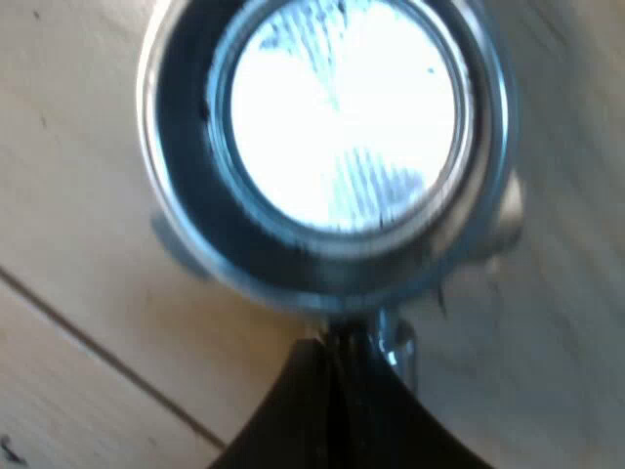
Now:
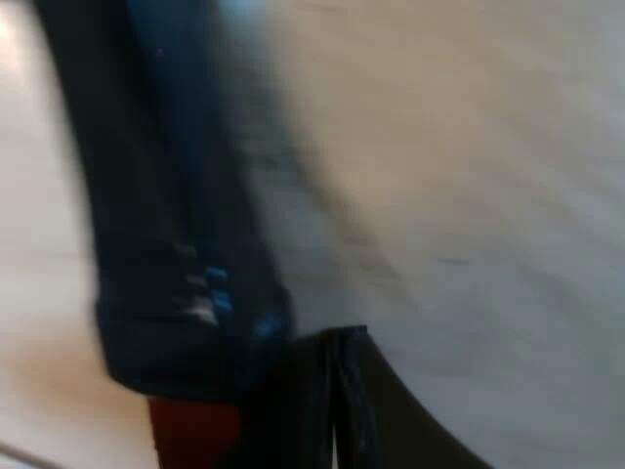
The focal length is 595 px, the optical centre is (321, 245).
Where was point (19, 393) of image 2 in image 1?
[133, 287]
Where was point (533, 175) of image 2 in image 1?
[589, 238]
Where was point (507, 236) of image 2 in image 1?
[553, 278]
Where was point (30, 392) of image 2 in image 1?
[142, 289]
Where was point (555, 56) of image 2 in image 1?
out of view
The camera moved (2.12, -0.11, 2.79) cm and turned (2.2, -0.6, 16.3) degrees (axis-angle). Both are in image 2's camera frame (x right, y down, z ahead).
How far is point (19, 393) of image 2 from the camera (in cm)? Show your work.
In image 1: (133, 287)
Lens distortion: small
Corrected for the turn = (133, 287) rotated by (-2.2, 0.6, -16.3) degrees = (161, 360)
Parallax in x = 161 - 19 = 142 px
Pixels from centre = 161 - 321 = -160 px
Depth = (focal length * move right - pixels from centre * move ahead) / parallax = (595 * 2.12 - (-160) * 2.79) / 142 = (1261.4 - (-446.4)) / 142 = 1707.8 / 142 = 12.0 cm
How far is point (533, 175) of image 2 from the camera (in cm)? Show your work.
In image 1: (589, 238)
Lens distortion: small
Corrected for the turn = (589, 238) rotated by (-2.2, 0.6, -16.3) degrees = (586, 185)
Parallax in x = 586 - 533 = 53 px
Pixels from centre = 586 - 321 = 265 px
Depth = (focal length * move right - pixels from centre * move ahead) / parallax = (595 * 2.12 - 265 * 2.79) / 53 = (1261.4 - 739.35) / 53 = 522.05 / 53 = 9.8 cm
